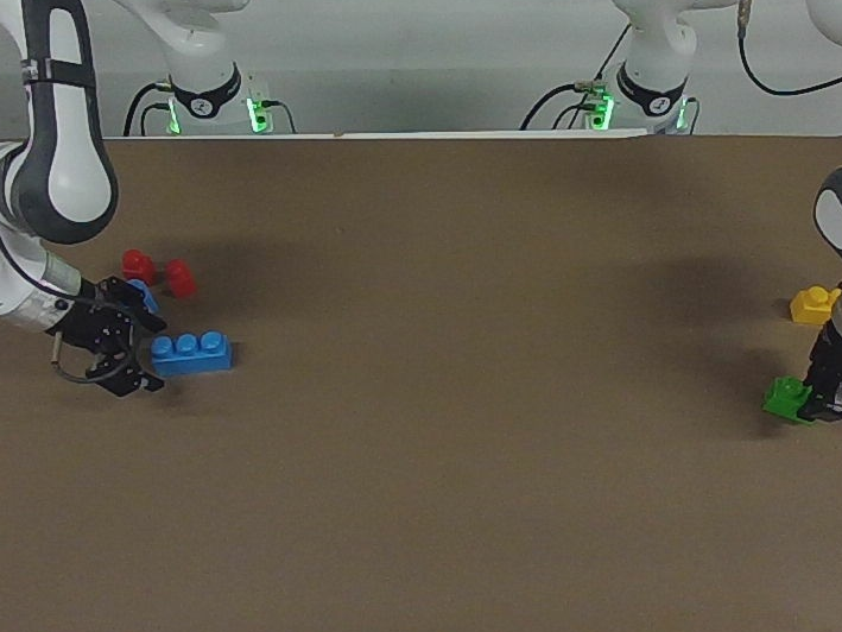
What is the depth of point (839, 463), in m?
0.92
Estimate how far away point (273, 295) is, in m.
1.05
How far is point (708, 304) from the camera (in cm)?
104.7
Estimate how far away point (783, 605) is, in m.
0.82
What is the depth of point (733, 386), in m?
0.97
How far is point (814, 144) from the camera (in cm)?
124.7
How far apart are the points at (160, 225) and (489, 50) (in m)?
1.07
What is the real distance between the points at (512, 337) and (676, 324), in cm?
23.5
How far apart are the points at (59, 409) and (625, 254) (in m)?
0.82
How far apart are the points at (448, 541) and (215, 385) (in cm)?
36.6
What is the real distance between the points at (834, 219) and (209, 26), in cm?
97.8
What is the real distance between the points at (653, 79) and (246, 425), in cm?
89.6
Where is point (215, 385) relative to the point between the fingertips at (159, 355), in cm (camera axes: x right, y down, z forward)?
7.2, 4.0, 0.4
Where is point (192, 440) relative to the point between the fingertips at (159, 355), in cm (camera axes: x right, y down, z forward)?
5.8, 10.2, -4.2
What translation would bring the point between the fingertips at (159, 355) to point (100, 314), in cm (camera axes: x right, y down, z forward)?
-2.4, -6.1, -11.7
